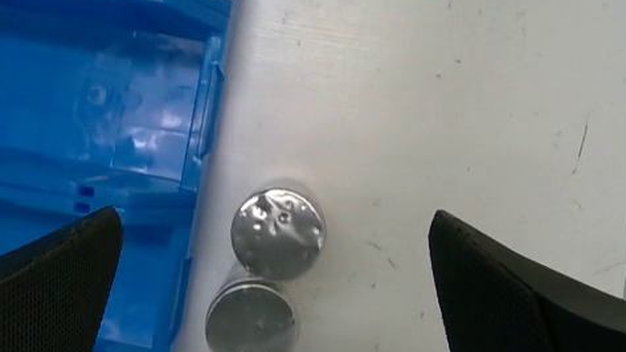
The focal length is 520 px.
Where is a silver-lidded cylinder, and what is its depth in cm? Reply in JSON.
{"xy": [278, 230], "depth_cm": 31.3}
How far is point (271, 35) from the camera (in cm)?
46.0
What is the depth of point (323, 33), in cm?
46.0
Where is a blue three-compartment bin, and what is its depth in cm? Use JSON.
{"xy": [49, 45], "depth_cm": 45.8}
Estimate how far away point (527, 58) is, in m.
0.460
